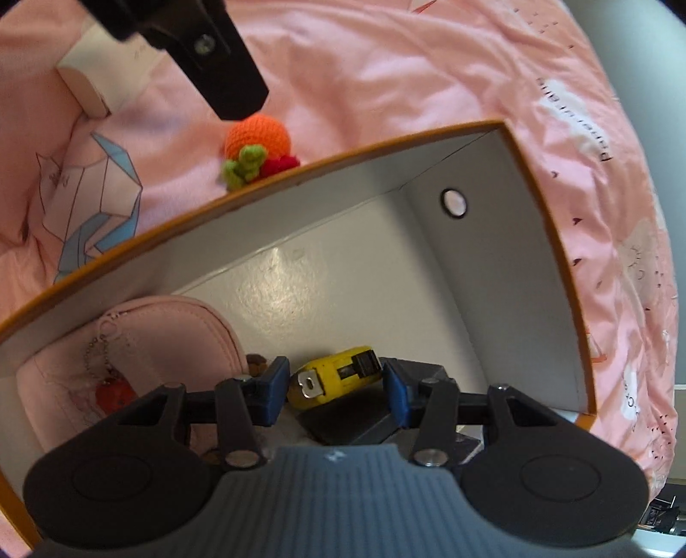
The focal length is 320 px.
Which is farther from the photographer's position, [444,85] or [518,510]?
[444,85]

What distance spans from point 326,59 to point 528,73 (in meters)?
0.36

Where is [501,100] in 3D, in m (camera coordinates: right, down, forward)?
(0.186, -0.213, 0.284)

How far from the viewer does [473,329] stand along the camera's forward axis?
0.833 ft

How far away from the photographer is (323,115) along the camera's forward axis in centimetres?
22.1

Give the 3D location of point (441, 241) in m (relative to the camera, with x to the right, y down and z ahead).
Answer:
(0.081, -0.037, 0.240)

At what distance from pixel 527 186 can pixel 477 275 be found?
0.282 ft

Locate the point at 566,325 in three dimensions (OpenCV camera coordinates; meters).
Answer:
(0.149, 0.024, 0.171)

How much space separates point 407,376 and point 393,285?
13.4 centimetres

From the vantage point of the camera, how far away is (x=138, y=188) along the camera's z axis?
0.548ft

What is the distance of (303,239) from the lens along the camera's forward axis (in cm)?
21.7

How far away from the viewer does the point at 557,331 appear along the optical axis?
0.18m

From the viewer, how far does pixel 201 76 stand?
6.7 centimetres

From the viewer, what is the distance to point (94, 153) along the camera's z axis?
0.15 meters

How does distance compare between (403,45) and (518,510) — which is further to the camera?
(403,45)

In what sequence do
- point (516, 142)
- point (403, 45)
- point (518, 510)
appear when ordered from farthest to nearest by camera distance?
point (403, 45) → point (516, 142) → point (518, 510)

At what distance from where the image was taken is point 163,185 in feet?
0.57

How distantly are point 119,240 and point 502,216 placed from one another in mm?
241

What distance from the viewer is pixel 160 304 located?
4.88 inches

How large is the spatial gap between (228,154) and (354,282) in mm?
121

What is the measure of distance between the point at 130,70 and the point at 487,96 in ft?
1.11

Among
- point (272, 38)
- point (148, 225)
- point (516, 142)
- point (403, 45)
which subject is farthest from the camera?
point (403, 45)

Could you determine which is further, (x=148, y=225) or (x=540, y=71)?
(x=540, y=71)
